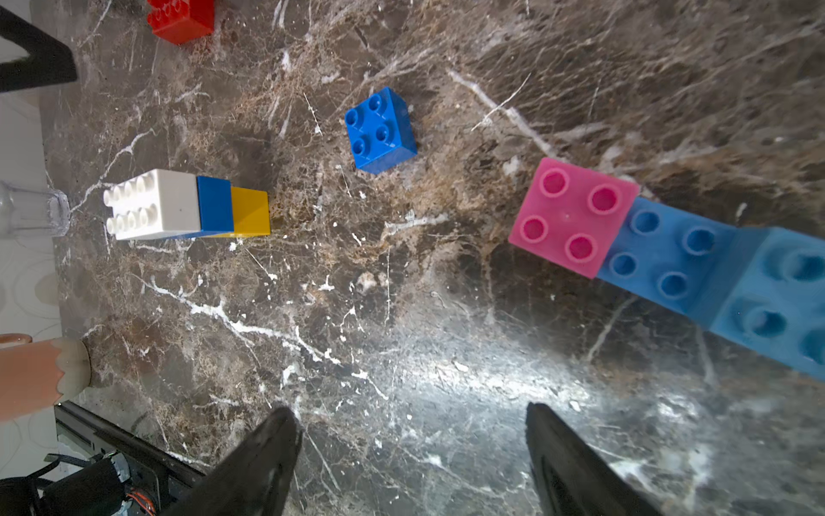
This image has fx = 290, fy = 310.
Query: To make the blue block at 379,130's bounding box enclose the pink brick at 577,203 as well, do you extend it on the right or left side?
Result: right
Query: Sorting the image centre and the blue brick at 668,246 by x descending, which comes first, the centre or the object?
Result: the object
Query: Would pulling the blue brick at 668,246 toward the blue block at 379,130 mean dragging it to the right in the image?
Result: no
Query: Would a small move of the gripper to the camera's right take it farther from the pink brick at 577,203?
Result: no
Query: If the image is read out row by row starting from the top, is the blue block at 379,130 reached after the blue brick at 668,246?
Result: no
